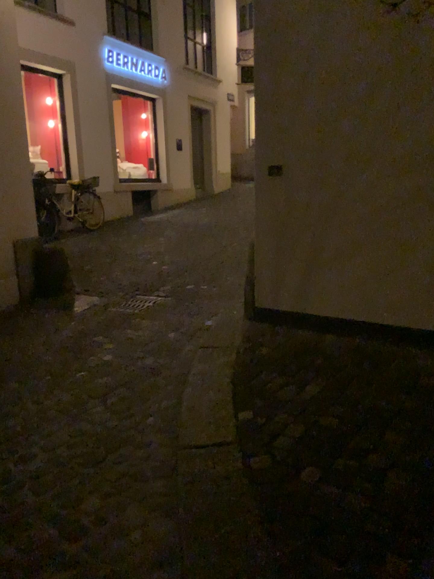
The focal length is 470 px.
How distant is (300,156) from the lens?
132 inches

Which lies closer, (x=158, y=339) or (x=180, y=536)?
(x=180, y=536)

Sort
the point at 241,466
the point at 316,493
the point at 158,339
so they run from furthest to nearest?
the point at 158,339, the point at 241,466, the point at 316,493

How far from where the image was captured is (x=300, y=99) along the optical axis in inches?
129

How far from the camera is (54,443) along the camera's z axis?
2.34 m

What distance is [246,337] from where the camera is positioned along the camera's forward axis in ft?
11.3

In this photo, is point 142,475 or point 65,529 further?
point 142,475

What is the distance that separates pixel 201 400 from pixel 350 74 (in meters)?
2.25

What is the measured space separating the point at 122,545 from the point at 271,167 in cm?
262

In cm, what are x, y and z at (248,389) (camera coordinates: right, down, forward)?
(18, 59, 264)

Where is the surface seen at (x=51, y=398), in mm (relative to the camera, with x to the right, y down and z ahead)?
(-975, 683, 2818)

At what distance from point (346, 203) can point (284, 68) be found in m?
1.03

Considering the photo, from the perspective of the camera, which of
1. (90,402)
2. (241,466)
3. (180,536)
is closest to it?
(180,536)

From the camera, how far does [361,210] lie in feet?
10.4

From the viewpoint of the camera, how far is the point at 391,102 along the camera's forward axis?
2941 millimetres

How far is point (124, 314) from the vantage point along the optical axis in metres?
4.33

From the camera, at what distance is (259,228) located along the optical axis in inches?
143

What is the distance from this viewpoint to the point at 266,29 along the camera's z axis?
326 centimetres

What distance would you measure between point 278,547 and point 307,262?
2.22 m

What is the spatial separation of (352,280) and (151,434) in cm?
176

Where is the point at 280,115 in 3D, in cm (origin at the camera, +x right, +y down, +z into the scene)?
(46, -119, 336)

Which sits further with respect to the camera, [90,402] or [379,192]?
[379,192]

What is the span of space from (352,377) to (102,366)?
1.64 m
